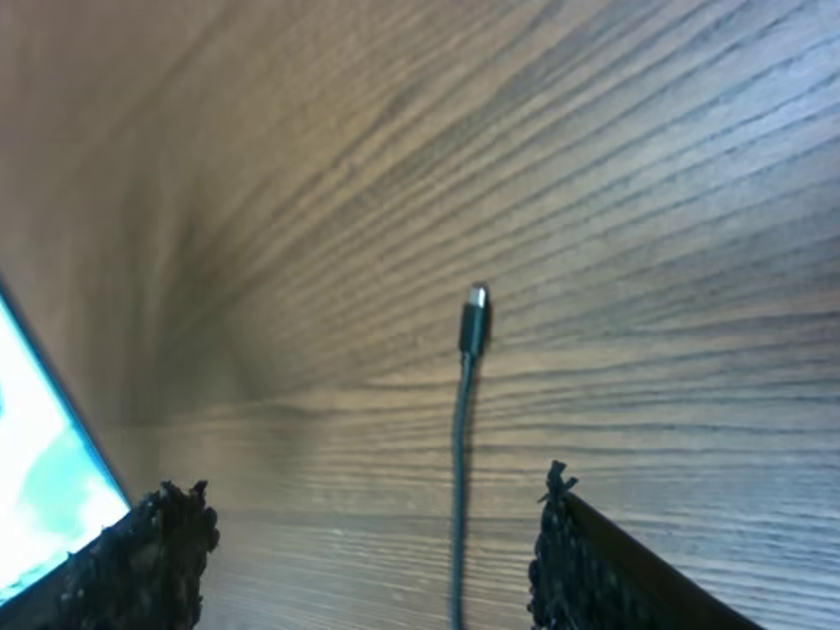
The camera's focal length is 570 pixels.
The lateral move that lines the hand up with the phone is 5.7 inches left.
Along where the gripper points, the separation between its tips and the phone is 4.1 inches.
